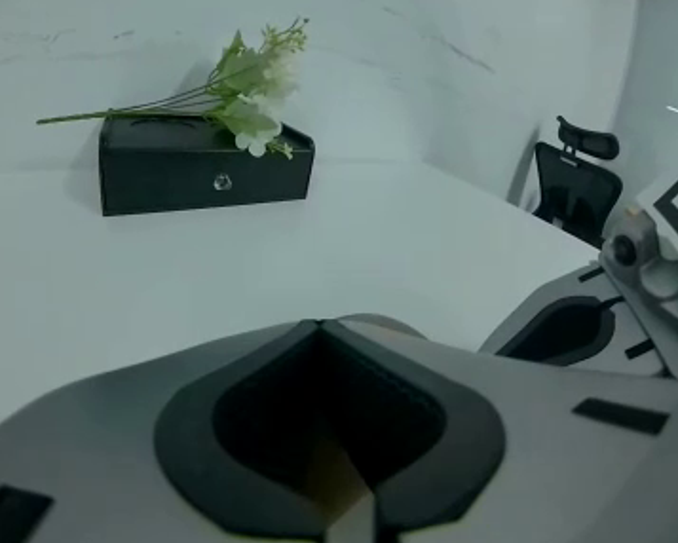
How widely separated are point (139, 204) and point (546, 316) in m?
0.340

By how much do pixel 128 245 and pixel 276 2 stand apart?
368 mm

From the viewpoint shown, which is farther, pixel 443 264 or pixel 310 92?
pixel 310 92

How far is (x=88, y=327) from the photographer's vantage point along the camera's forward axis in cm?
15.4

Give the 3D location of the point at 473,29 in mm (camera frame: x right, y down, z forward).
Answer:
(363, -581, 519)

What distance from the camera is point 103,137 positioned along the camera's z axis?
19.5cm

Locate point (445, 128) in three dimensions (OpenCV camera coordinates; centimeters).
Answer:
(29.0, -36.3, 67.0)

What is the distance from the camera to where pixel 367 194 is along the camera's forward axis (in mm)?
426

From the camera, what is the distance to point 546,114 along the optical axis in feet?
3.746

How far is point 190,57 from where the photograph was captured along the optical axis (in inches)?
10.48

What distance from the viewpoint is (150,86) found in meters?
0.262

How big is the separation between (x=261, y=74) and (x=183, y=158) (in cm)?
12.1

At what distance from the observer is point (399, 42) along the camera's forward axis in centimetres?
43.0

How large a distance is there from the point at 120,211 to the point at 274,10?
33.5 centimetres

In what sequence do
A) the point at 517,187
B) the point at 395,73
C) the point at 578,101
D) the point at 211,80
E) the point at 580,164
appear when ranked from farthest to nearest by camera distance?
the point at 578,101, the point at 517,187, the point at 580,164, the point at 395,73, the point at 211,80

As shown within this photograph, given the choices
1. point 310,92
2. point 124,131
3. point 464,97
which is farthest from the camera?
point 464,97

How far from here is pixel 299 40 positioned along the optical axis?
0.770 feet

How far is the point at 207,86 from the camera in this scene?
0.262 metres

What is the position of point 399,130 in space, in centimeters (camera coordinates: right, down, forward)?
(14.0, -30.4, 57.0)

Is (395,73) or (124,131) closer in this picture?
(124,131)

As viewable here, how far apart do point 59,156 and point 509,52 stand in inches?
45.16

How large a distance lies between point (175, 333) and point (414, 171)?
55.5cm

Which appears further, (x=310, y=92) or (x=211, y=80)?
(x=310, y=92)
